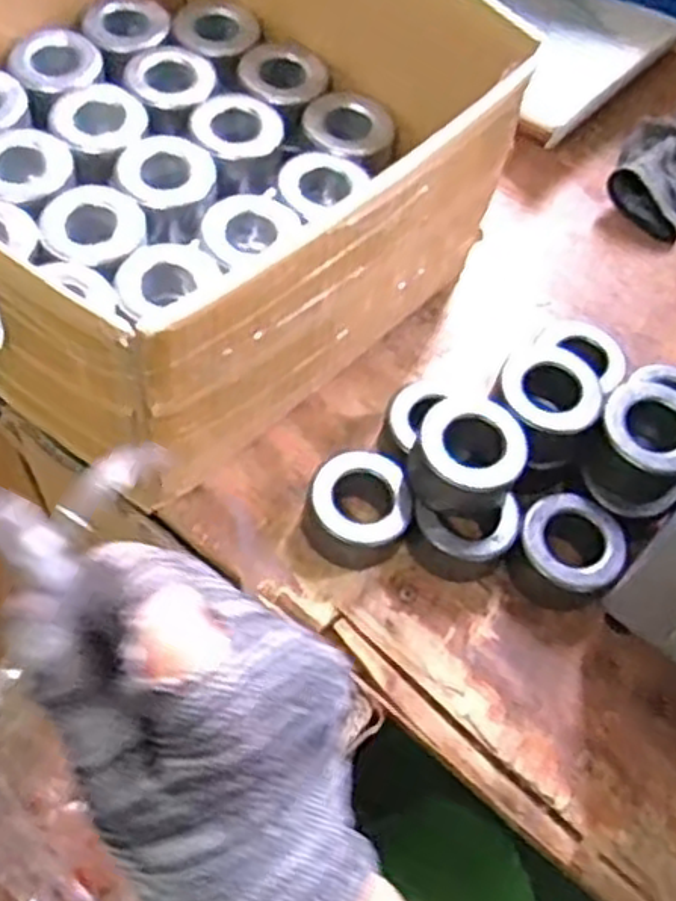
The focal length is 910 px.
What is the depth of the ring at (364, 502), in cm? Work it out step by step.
Endpoints: (357, 450), (357, 569)
Physical size ≈ 7.1 cm
Size in the image = 569 − 450 = 119 px
Depth = focal length × physical size / size in the image = 910 × 7.1 / 119 = 54.3 cm
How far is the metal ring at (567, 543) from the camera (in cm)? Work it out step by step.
Endpoints: (508, 557), (628, 556)
Physical size ≈ 7.1 cm
Size in the image = √((628 − 508)² + (557 − 556)²) = 120 px
Depth = focal length × physical size / size in the image = 910 × 7.1 / 120 = 53.8 cm
